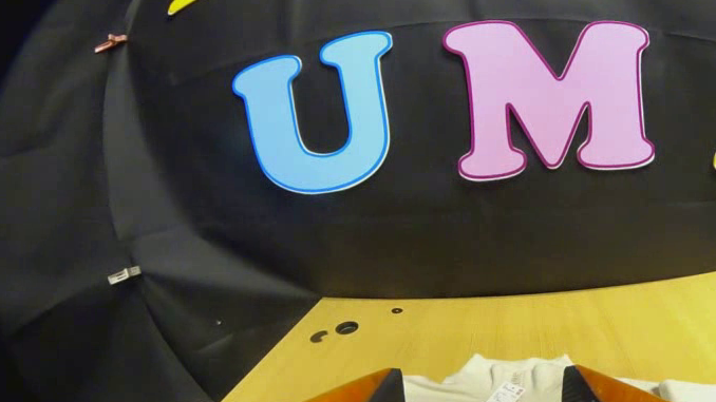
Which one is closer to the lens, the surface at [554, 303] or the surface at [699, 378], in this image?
the surface at [699, 378]
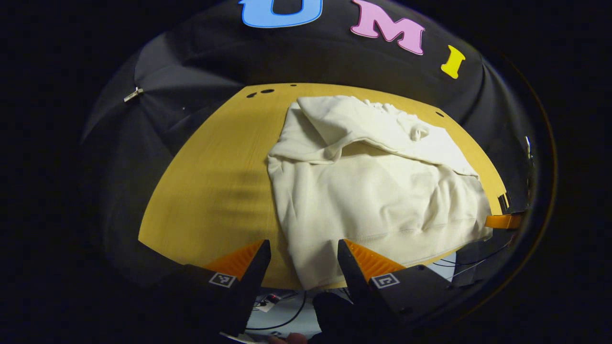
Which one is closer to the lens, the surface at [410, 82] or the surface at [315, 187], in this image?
the surface at [315, 187]
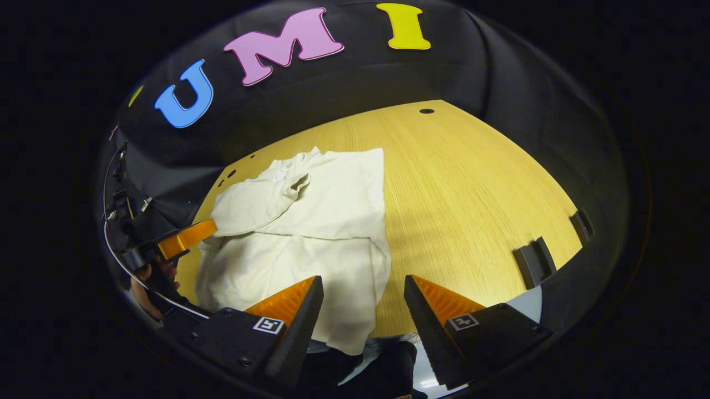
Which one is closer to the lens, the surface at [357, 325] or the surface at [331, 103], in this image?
the surface at [357, 325]
